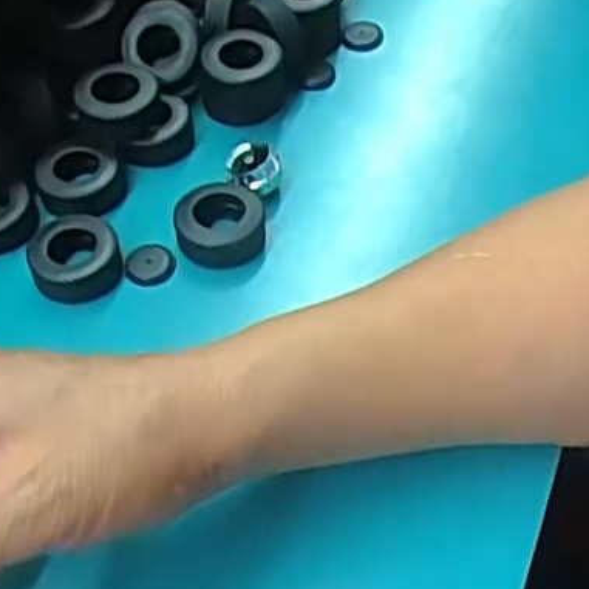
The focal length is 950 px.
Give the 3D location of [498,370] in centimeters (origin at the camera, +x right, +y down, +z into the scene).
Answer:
(6.4, 2.4, 29.8)

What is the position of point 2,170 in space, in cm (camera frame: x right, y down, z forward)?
(-13.3, -5.6, 42.9)

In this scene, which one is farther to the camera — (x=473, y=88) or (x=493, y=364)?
(x=473, y=88)

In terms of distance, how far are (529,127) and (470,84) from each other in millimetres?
38

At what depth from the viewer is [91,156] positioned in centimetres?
44.7

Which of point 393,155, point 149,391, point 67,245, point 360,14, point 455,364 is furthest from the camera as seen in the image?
point 360,14

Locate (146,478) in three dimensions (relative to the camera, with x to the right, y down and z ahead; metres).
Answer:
(-0.040, 0.050, 0.254)

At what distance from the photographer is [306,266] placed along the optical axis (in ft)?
1.335

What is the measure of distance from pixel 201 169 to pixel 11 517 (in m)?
0.250

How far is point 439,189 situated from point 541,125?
0.071 m

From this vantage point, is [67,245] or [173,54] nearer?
[67,245]

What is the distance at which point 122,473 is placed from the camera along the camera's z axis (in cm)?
25.1

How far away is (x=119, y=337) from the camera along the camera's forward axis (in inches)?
15.74

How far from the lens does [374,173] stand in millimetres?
440

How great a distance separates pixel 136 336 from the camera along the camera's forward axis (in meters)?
0.399

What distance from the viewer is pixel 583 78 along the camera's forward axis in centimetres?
49.9

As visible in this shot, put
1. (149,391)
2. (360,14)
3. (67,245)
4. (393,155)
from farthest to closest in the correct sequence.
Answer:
(360,14), (393,155), (67,245), (149,391)

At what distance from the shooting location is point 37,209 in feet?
1.409

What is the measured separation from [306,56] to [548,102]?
0.406 feet

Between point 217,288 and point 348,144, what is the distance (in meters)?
0.102

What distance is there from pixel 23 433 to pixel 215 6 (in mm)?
291

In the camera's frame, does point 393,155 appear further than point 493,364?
Yes

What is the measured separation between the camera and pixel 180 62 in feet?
1.529
